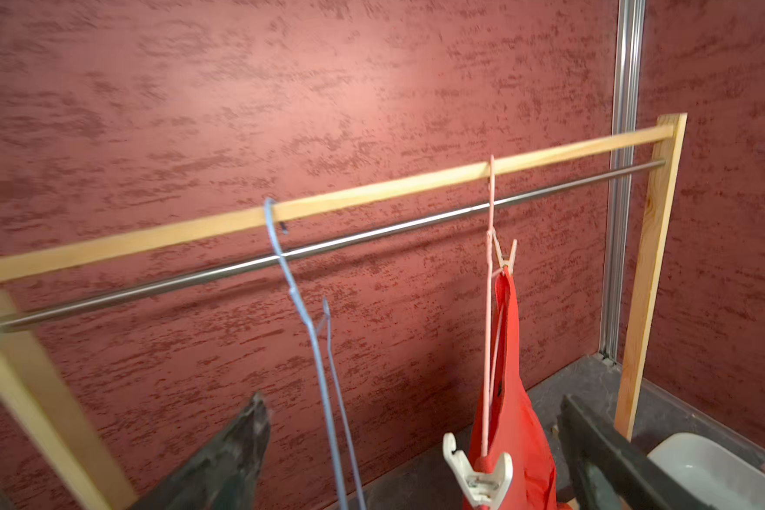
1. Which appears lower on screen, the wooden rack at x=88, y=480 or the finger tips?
the wooden rack at x=88, y=480
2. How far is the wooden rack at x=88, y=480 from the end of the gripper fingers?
approx. 28.6cm
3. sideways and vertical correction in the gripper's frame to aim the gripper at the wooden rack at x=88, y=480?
23.7cm left, 15.0cm down
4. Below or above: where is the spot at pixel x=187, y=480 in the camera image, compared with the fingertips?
below
